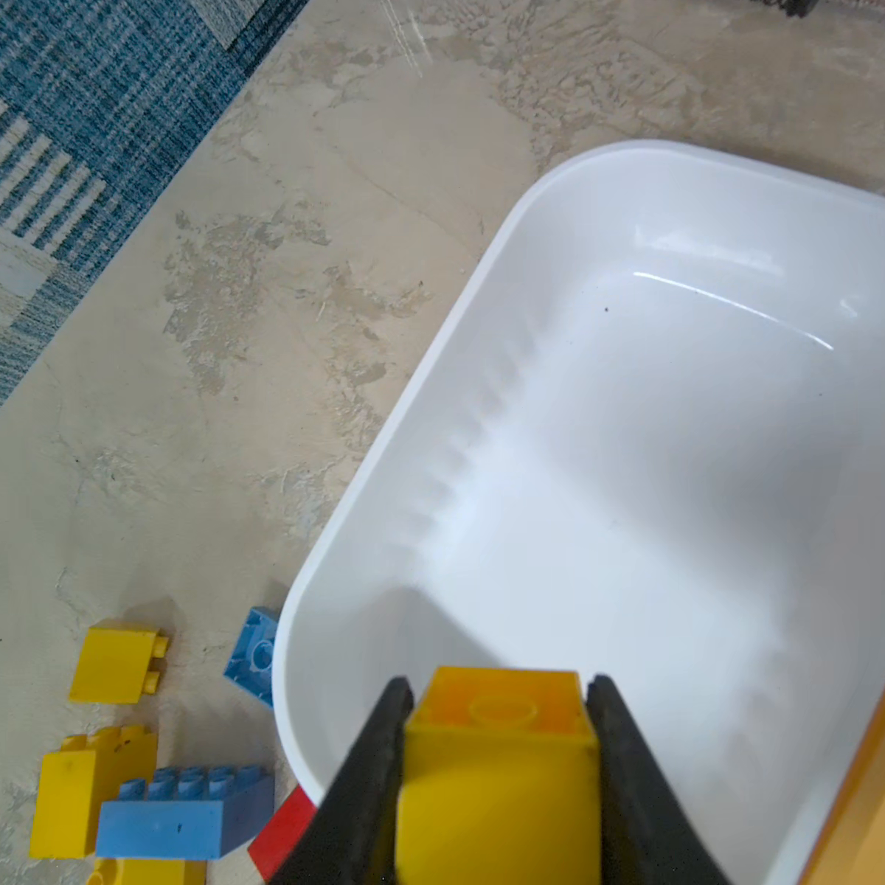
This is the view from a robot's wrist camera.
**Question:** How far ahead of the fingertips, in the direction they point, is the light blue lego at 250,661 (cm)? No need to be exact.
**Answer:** ~10 centimetres.

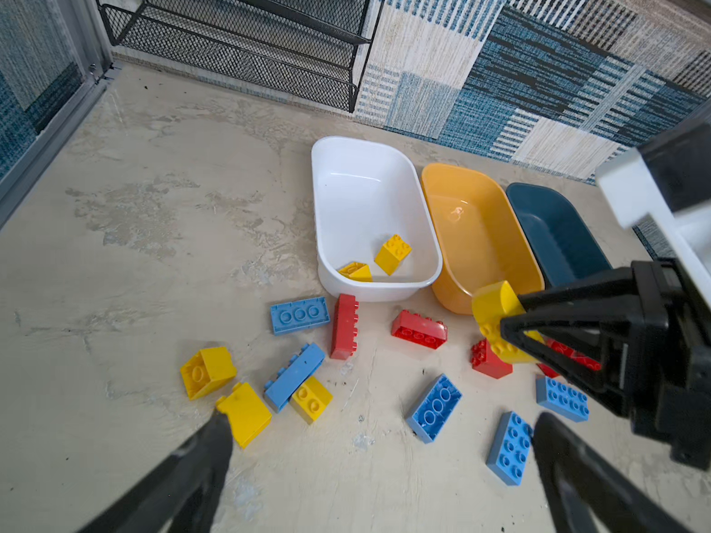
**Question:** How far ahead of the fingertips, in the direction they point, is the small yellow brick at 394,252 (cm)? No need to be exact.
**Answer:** ~31 centimetres.

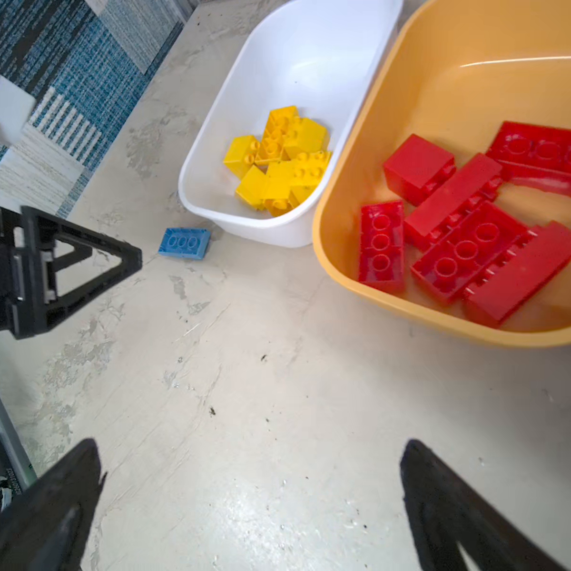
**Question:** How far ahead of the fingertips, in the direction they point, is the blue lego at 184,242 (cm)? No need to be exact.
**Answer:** ~29 centimetres.

